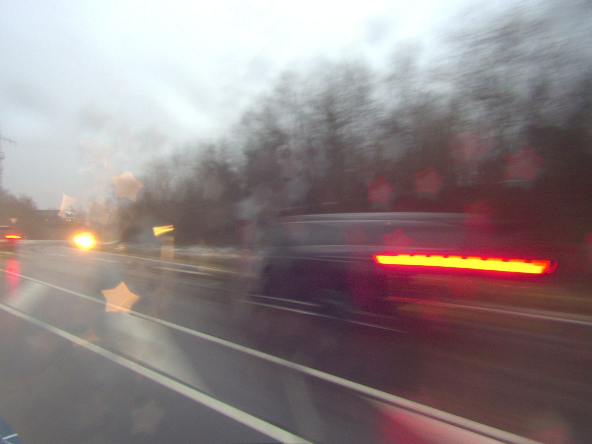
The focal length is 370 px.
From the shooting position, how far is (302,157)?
64.9 ft

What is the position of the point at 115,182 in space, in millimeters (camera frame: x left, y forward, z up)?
(19832, 39324, 4164)

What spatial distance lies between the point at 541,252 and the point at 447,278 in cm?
88

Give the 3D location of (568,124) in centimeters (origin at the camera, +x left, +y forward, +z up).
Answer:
(-925, 1322, 323)

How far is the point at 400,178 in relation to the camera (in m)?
14.6

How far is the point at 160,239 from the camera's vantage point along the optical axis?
28362mm

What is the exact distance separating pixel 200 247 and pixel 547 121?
17856 millimetres

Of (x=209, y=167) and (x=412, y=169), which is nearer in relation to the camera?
(x=412, y=169)

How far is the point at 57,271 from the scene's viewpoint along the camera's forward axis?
12165 millimetres

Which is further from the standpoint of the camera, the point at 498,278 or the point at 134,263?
the point at 134,263

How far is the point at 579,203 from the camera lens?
40.3 ft

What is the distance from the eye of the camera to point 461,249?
415cm

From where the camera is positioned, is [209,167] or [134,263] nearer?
[134,263]

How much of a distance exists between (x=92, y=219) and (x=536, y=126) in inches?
1771

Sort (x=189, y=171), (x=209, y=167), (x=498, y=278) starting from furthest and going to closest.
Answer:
(x=189, y=171), (x=209, y=167), (x=498, y=278)

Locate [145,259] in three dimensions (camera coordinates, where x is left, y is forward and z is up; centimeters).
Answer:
(715, 1714, -171)

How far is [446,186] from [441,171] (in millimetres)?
596

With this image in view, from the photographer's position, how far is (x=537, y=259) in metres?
3.71

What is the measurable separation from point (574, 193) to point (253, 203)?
1418cm

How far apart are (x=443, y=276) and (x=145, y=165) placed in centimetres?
3167

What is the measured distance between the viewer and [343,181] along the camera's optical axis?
59.9 feet

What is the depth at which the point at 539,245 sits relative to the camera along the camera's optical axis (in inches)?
147

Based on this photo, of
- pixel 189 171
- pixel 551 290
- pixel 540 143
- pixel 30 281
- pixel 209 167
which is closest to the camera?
pixel 551 290
